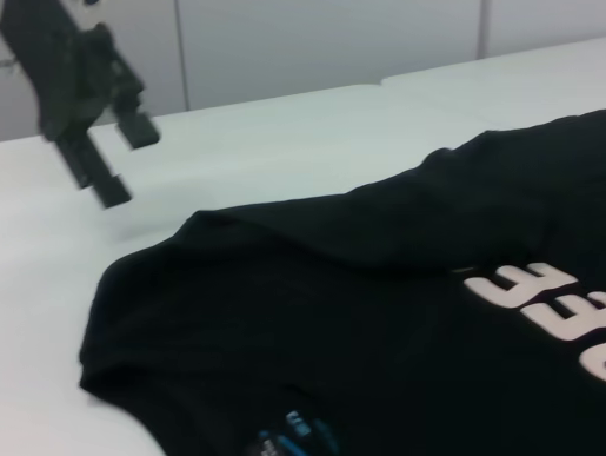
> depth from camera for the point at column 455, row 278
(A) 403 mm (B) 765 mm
A
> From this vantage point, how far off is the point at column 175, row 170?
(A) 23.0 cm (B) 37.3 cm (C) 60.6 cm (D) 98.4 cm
C
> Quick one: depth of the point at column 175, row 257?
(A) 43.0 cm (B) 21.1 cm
A
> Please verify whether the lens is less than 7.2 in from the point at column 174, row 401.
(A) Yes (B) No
B
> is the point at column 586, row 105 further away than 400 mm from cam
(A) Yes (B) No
A
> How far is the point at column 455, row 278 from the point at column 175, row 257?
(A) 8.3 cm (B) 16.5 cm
B
